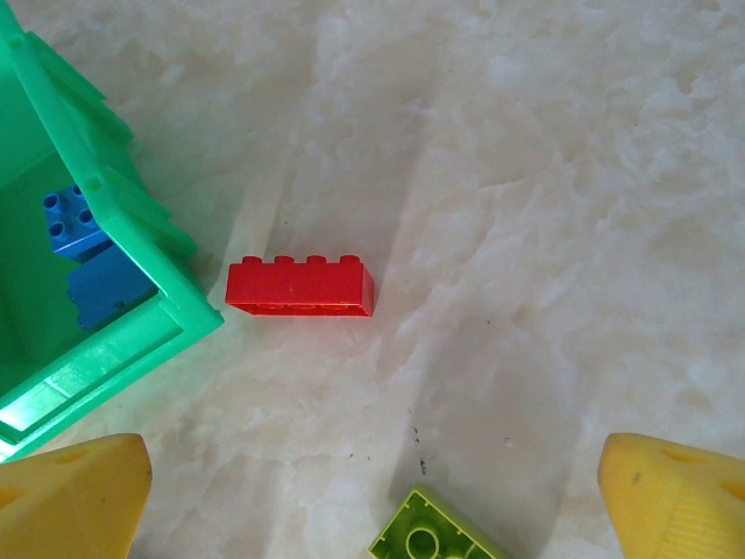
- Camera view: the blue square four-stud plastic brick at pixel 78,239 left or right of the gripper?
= left
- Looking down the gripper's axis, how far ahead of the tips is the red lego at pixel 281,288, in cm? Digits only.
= 11.7
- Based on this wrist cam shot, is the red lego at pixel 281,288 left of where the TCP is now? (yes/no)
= Yes.
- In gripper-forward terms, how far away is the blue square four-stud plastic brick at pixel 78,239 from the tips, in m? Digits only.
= 0.137
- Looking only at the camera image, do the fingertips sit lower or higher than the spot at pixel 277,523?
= Higher.
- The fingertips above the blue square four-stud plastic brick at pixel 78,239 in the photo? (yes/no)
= No.
